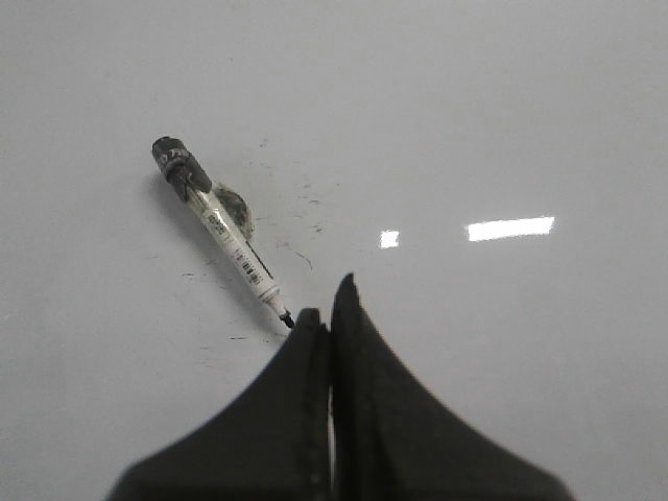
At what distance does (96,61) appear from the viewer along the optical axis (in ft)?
1.126

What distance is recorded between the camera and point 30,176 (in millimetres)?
335

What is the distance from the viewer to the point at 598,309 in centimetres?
31.8

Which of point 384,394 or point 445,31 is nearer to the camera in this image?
point 384,394

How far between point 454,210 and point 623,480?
18.8cm

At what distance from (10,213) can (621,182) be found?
0.390 meters

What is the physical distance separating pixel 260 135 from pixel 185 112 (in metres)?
0.052

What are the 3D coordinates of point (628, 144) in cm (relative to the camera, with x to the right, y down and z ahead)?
(18.7, -5.3, 32.8)

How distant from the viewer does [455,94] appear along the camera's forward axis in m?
0.336

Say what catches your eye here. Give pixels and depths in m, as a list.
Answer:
- marker [220, 231]: 0.302 m

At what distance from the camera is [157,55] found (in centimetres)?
34.3

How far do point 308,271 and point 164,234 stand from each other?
96 millimetres

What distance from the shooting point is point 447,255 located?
324 millimetres

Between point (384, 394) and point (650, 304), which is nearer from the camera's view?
point (384, 394)

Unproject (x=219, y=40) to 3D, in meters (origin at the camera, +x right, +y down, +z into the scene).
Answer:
(-0.077, -0.125, 0.343)

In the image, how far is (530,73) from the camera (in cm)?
33.6

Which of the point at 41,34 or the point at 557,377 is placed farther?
the point at 41,34

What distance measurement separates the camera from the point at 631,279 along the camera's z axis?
31.9cm
